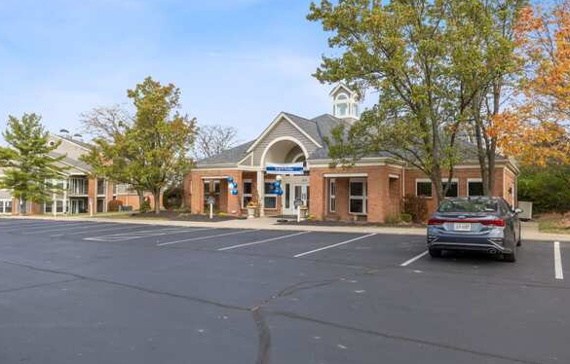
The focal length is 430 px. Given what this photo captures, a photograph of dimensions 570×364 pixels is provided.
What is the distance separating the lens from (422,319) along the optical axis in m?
5.49

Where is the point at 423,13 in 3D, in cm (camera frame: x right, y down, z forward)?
(586, -716, 1807)

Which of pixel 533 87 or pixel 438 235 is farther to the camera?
pixel 533 87

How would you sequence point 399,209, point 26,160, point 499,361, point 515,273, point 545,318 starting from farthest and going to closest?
1. point 26,160
2. point 399,209
3. point 515,273
4. point 545,318
5. point 499,361

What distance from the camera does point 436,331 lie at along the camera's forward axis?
5.02 m

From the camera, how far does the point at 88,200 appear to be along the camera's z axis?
44.1m

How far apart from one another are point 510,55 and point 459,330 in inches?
573

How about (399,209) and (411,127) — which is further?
(399,209)

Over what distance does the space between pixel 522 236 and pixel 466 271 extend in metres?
7.65

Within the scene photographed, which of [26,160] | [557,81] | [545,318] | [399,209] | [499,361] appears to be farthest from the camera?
[26,160]

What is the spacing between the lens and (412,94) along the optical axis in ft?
56.8

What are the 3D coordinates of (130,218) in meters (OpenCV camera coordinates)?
(-10.62, 2.51, 29.55)

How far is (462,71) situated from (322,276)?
11.3m

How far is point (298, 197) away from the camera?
91.1ft

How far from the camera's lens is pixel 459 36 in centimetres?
1622

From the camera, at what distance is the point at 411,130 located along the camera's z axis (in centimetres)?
1751

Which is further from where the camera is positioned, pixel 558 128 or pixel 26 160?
pixel 26 160

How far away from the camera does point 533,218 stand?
26560 mm

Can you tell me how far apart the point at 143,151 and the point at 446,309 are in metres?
26.3

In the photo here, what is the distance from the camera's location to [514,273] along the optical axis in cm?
859

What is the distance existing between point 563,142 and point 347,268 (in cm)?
1312

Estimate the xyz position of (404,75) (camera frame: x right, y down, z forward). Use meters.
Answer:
(4.93, -4.38, 17.55)

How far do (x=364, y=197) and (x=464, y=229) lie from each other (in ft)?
46.2
